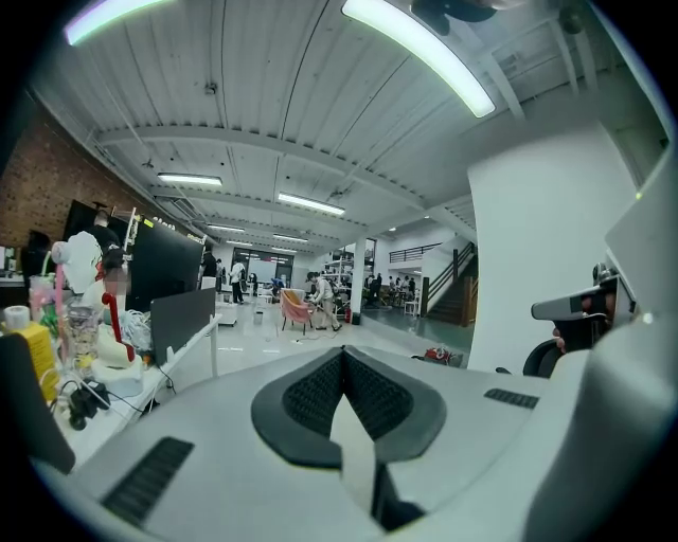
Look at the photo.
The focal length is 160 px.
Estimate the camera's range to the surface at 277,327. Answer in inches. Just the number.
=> 131.8
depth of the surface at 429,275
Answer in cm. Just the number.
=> 487.0
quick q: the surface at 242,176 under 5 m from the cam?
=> yes
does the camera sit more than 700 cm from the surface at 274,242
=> no
